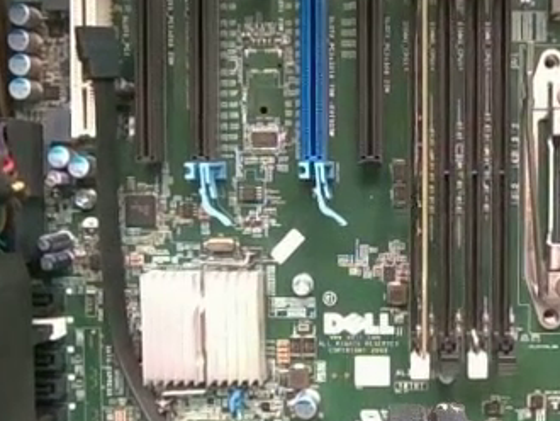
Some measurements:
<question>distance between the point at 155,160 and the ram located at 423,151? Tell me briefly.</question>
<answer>Approximately 9.7 cm.</answer>
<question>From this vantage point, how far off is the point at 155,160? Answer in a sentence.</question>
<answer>It's about 25.1 cm away.</answer>
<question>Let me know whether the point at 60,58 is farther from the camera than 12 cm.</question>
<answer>yes</answer>
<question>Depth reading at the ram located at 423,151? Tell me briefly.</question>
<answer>23.8 cm or so.</answer>
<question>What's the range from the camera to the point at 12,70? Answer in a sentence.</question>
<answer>It's 25.9 cm away.</answer>
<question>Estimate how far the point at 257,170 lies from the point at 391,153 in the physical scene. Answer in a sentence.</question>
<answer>The distance is about 5.0 cm.</answer>
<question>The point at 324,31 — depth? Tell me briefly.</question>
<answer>Estimated at 24.3 cm.</answer>
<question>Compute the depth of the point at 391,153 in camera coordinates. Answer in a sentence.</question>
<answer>It's about 24.5 cm away.</answer>
